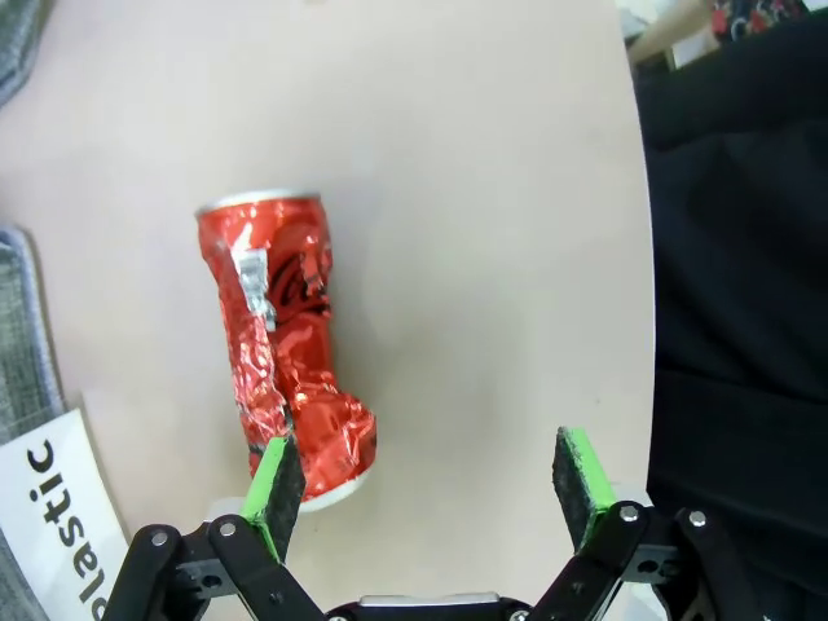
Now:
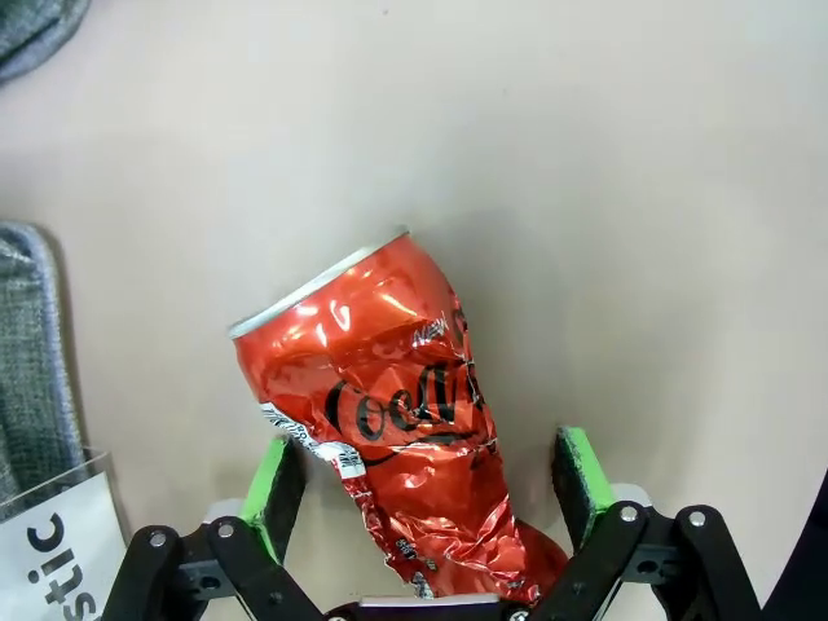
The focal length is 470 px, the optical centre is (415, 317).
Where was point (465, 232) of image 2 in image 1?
[311, 175]
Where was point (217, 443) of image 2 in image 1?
[165, 356]
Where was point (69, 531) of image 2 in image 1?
[57, 456]
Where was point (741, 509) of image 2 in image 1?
[575, 349]
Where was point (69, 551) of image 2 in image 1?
[59, 475]
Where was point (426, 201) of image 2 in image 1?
[284, 160]
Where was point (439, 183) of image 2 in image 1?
[291, 148]
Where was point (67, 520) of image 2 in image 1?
[56, 446]
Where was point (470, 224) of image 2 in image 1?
[314, 170]
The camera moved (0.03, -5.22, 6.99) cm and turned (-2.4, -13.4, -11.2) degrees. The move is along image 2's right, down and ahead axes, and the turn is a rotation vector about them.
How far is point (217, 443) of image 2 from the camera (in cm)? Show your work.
In image 1: (165, 356)
Lens distortion: too large to triangulate
Estimated depth ≈ 14.9 cm
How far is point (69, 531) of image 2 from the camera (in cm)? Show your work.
In image 1: (57, 456)
Lens distortion: too large to triangulate
Estimated depth ≈ 12.6 cm
